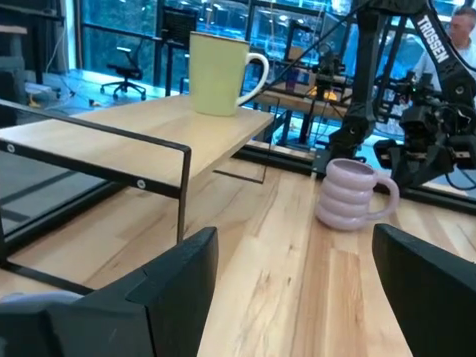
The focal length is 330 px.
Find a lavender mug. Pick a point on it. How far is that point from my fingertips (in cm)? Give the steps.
Where the fingertips would meet: at (294, 240), depth ≈ 11.0 cm
Lavender mug: at (351, 180), depth ≈ 51.7 cm
Forward = object depth − fingertip depth = 51.7 − 11.0 = 40.7 cm
Right of the fingertips ≈ 12.9 cm
Down from the fingertips ≈ -2.4 cm
Straight-line distance = √(forward² + right² + down²) = √(40.7² + 12.9² + (-2.4)²) = 42.8 cm
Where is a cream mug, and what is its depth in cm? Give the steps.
Pixel: (222, 55)
Edges: (227, 115), (230, 39)
Size in pixels = √((230 − 227)² + (115 − 39)²) = 76 px
Physical size ≈ 11.6 cm
Distance from the camera = focal length × physical size ÷ size in pixels = 330 × 11.6 ÷ 76 = 50.4 cm
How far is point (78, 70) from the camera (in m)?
4.249
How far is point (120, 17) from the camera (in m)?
3.947
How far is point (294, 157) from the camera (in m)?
0.832
